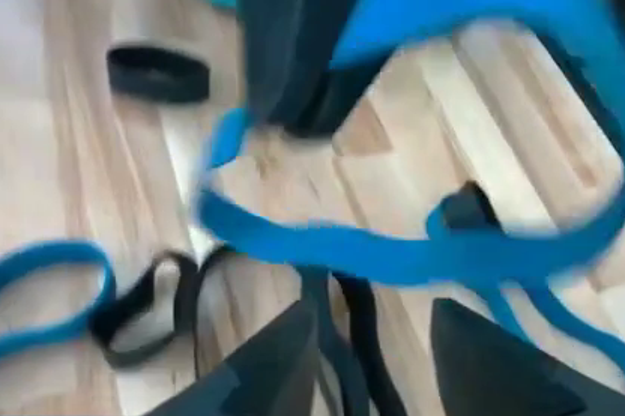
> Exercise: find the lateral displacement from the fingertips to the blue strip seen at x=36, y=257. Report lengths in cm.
Left by 13.9cm.
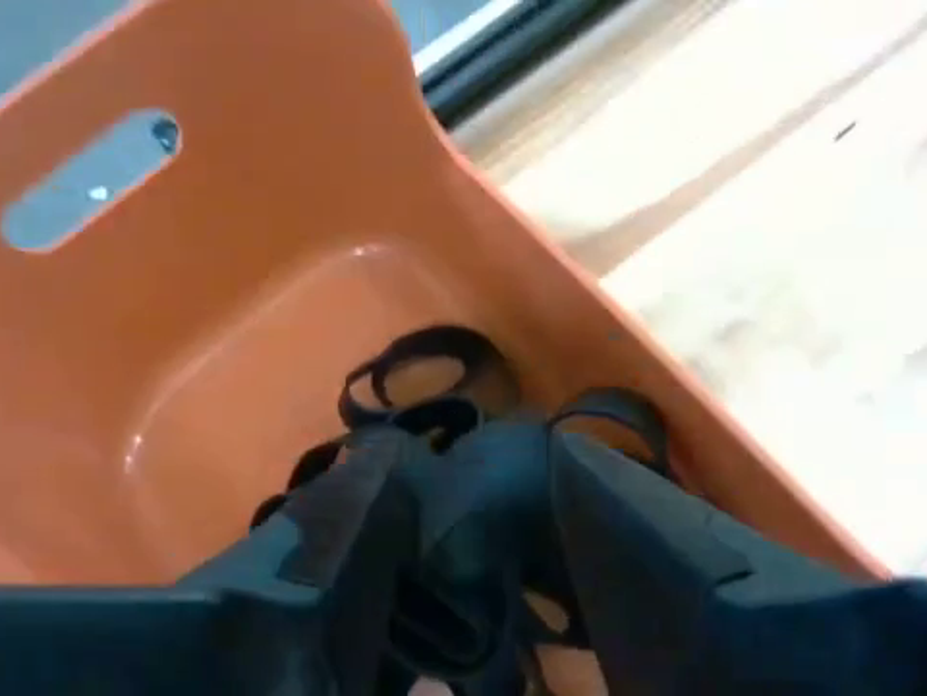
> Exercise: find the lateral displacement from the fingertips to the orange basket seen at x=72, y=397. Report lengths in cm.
Left by 13.4cm.
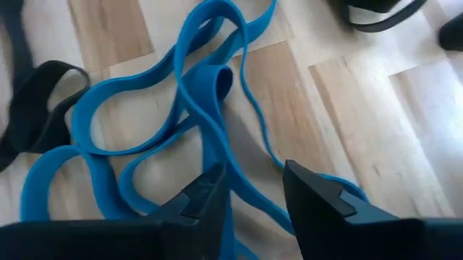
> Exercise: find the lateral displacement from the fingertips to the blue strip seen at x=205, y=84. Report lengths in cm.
Left by 2.6cm.
